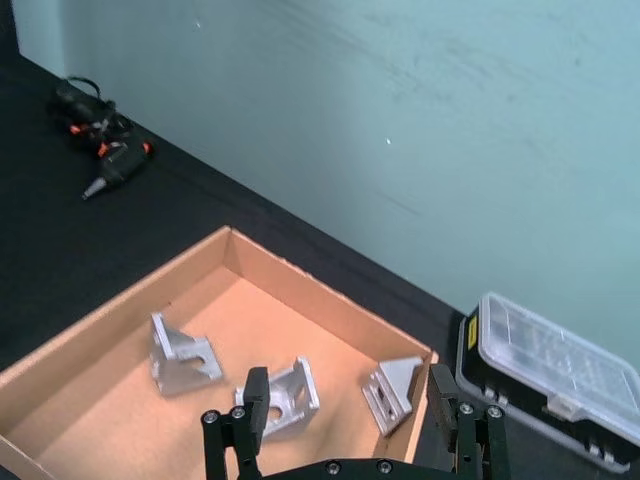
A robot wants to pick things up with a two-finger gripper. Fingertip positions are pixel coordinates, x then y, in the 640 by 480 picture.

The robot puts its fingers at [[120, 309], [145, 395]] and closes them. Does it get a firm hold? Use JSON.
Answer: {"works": false, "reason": "blocked"}

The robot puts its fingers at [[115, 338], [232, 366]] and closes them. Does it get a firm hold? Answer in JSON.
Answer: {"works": true}

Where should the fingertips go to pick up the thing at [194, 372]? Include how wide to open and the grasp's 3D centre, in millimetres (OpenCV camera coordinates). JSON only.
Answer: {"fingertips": [[132, 381], [213, 345]], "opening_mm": 55, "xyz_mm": [-91, 77, 250]}

